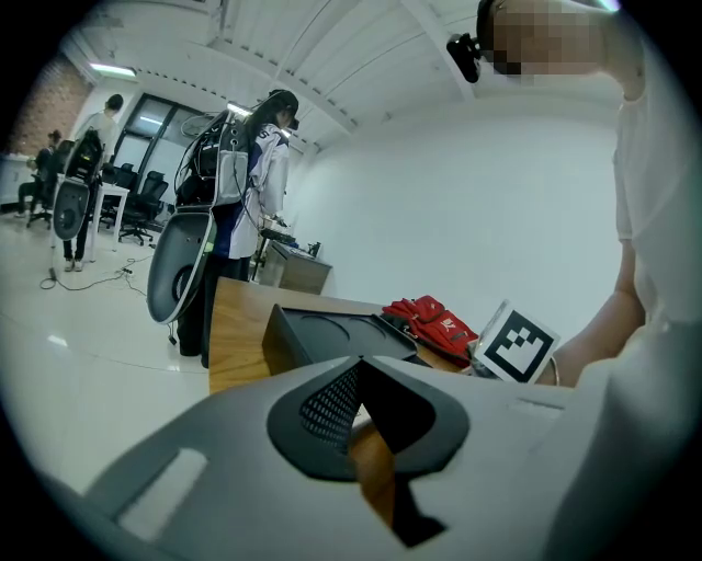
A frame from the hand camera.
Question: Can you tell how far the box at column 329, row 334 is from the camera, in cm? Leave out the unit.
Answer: 24.0

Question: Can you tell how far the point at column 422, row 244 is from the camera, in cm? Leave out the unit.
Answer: 109.3

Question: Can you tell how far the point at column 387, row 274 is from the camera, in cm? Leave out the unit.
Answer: 124.1

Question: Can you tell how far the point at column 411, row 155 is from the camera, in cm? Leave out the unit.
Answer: 128.5

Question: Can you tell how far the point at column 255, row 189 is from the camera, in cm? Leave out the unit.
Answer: 61.4

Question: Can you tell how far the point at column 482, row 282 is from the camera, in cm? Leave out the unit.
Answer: 79.6

